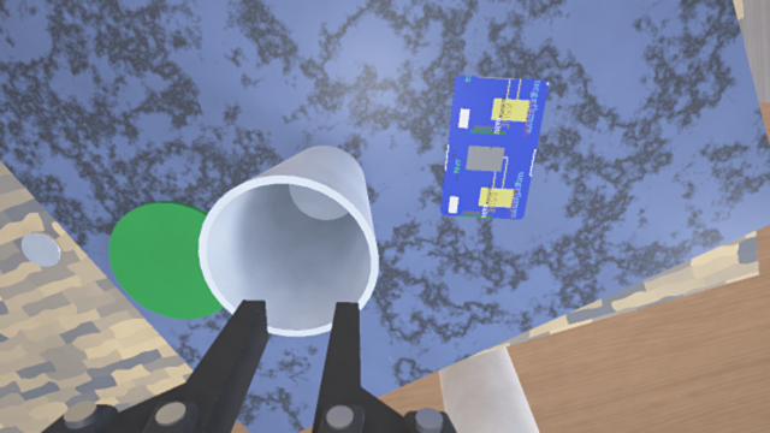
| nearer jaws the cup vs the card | cup |
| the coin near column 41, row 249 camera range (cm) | 28.8 |
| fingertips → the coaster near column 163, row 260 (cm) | 21.4 |
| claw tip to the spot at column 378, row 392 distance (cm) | 24.3 |
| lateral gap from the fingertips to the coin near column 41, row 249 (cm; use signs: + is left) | 20.9 |
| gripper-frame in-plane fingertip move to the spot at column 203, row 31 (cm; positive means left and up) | 7.8, 7.7 |
